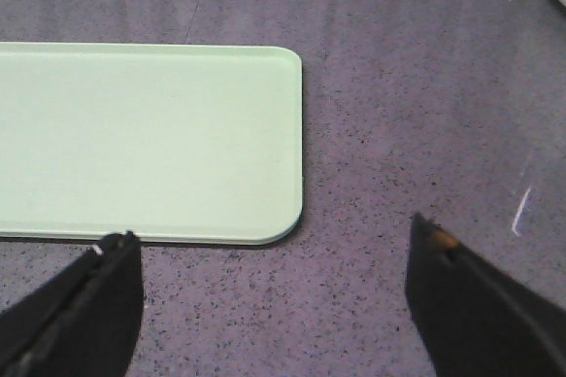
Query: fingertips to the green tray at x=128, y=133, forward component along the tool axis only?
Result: 11.9 in
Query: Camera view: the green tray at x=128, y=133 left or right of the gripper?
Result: Left
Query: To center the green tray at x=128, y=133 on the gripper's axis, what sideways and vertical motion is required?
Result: 4.9 in left, 3.2 in down
